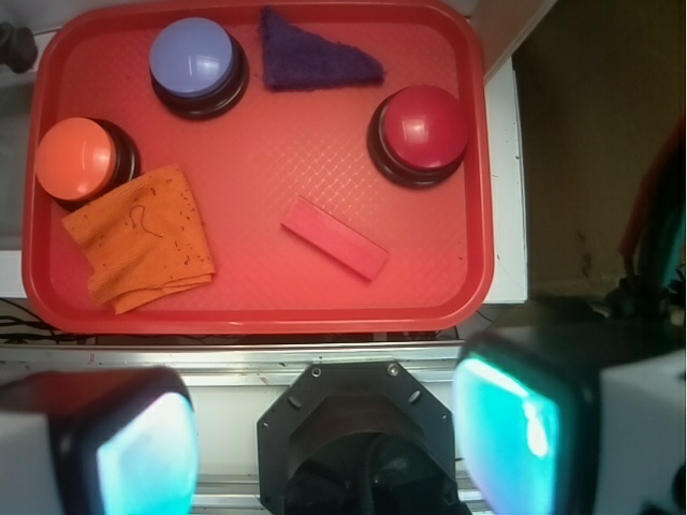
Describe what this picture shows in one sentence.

A robot gripper is positioned beside a red tray holding three round buttons, two pieces of cloth and a flat reddish block.

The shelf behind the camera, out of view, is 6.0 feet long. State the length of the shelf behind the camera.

6.0 feet

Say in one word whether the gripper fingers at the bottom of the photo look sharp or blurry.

Blurry

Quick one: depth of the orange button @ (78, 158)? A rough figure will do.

260 millimetres.

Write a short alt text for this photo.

Red tray with colourful buttons, cloths and a block, seen from above a gripper.

